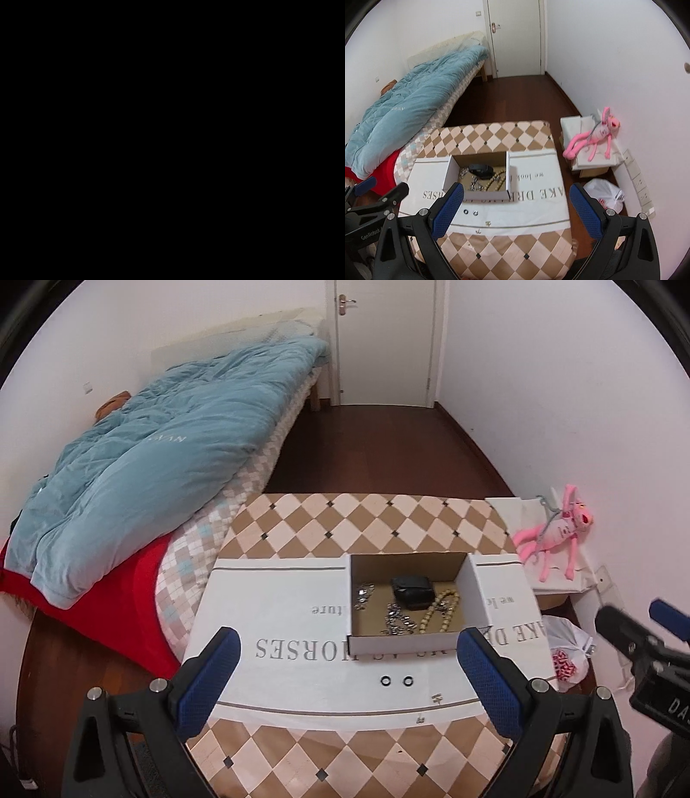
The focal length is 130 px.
* **dist the plastic bag seen at x=606, y=194 to the black case seen at x=481, y=169:** 0.666 meters.
* **camera depth of the plastic bag seen at x=606, y=194:** 0.579 meters.
* **spatial distance the pink plush toy seen at x=595, y=136 to the open cardboard box seen at x=448, y=174:** 0.818 meters.
* **point x=587, y=79 depth:** 0.902 meters.
* **point x=615, y=115 distance from lens:** 0.661 meters.
* **nearer the camera, the pink plush toy seen at x=595, y=136 or the black case seen at x=481, y=169:** The black case.
